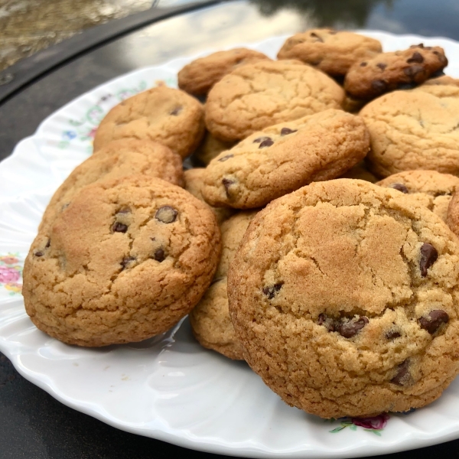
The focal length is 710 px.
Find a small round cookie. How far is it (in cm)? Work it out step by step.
Location: (121, 262)
Opposite edges: (27, 313), (211, 212)
Span in pixels = √((211 - 27)² + (313 - 212)²) = 210 px
Physical span ≈ 6.3 cm
Distance = focal length × physical span / span in pixels = 710 × 6.3 / 210 = 21.3 cm
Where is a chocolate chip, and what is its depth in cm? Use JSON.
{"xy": [427, 258], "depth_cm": 19.0}
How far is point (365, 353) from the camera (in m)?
0.183
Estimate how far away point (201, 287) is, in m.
0.215
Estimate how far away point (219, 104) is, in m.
0.265
